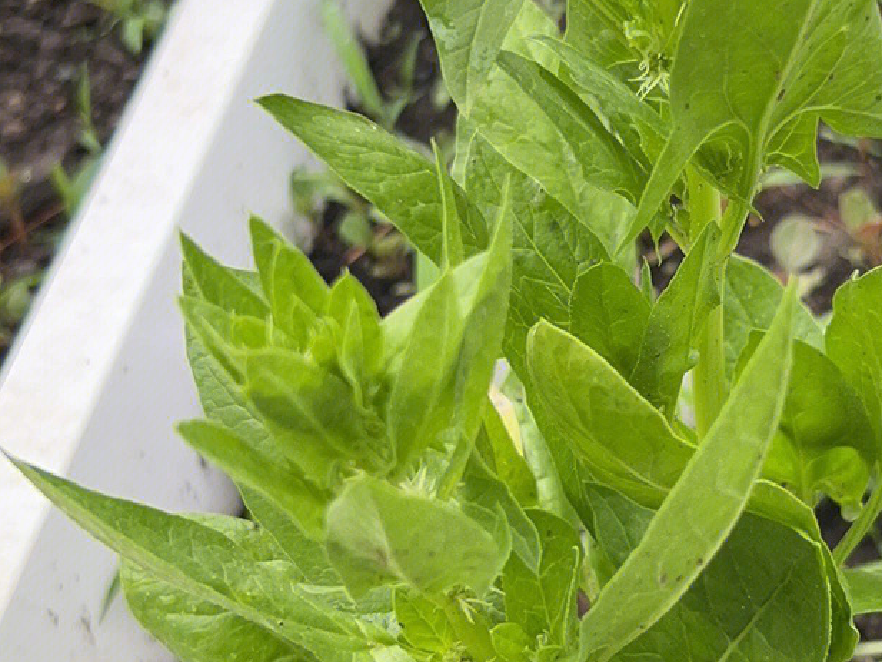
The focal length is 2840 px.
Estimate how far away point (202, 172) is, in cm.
80.9
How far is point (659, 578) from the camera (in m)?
0.485
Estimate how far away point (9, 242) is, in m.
0.846
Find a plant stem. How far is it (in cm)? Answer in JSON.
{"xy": [714, 320], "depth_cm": 56.3}
